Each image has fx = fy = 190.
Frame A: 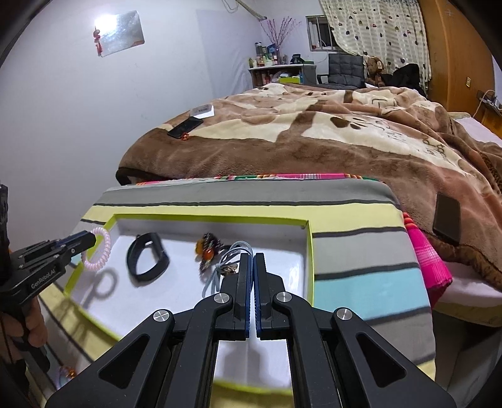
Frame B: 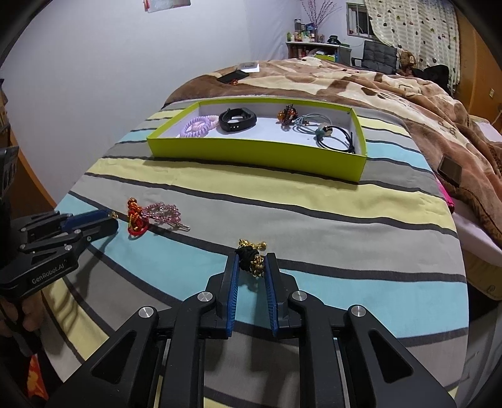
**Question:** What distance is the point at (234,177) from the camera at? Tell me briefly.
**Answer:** That's 20.0 centimeters.

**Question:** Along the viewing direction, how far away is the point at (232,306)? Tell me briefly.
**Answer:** Somewhere near 7.4 centimeters.

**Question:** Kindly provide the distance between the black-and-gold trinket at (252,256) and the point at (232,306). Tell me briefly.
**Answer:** Close to 5.0 centimeters.

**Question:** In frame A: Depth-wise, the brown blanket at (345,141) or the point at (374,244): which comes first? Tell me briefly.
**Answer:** The point at (374,244) is nearer the lens.

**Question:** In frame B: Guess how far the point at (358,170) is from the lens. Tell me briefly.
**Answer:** It's about 16.5 centimeters away.

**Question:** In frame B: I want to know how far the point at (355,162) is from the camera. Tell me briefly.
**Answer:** 16.1 centimeters or so.

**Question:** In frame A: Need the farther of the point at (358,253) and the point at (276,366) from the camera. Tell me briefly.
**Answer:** The point at (358,253) is deeper.

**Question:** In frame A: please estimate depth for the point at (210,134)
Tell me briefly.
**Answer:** Estimated at 68.6 centimeters.

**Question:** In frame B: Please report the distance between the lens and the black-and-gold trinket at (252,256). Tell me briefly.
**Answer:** I'd estimate 12.1 centimeters.

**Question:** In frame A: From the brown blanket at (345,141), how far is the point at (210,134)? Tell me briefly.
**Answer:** I get 48.1 centimeters.

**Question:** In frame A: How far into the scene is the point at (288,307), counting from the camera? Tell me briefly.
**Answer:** Its depth is about 7.0 centimeters.

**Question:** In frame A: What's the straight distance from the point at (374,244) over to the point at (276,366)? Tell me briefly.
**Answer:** I get 15.3 centimeters.

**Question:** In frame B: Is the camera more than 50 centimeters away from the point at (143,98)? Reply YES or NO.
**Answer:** YES.

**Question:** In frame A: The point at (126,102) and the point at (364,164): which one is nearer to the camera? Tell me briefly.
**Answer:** Pretty sure it's the point at (364,164).

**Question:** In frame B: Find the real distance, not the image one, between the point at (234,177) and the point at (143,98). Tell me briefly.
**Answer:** Around 151.3 centimeters.

